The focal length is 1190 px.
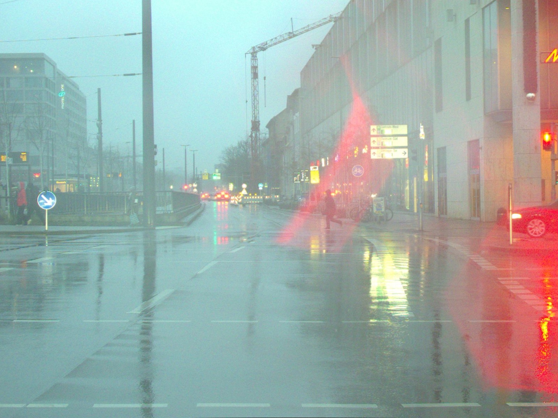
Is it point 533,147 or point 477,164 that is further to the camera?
point 477,164

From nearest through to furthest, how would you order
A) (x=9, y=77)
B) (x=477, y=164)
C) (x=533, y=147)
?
(x=9, y=77)
(x=533, y=147)
(x=477, y=164)

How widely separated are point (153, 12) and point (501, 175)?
16.3m

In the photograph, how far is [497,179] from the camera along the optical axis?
50859mm

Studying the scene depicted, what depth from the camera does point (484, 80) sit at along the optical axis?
5246 centimetres

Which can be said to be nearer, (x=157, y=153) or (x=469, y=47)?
(x=157, y=153)

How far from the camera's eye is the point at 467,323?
184 feet

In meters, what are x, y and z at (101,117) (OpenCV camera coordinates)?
(-5.88, -3.01, 39.59)

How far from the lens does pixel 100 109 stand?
39.5m

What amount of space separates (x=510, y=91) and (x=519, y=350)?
10507mm

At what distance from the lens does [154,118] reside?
150 ft

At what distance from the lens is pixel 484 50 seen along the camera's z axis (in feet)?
172

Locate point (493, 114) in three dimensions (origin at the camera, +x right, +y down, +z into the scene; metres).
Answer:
(9.16, -4.02, 50.99)

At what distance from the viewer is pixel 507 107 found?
55.8 meters

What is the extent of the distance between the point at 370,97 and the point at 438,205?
19.8 feet

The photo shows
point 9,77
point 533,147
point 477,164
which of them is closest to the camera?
point 9,77

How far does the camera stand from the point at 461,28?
57.2m

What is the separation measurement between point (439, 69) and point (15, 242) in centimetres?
2463

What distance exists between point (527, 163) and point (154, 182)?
14.2 metres

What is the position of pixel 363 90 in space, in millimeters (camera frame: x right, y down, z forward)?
(4028, -5619, 56648)

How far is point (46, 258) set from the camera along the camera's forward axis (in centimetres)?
3944

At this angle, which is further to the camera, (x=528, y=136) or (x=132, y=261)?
(x=528, y=136)

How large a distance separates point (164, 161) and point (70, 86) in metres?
7.14
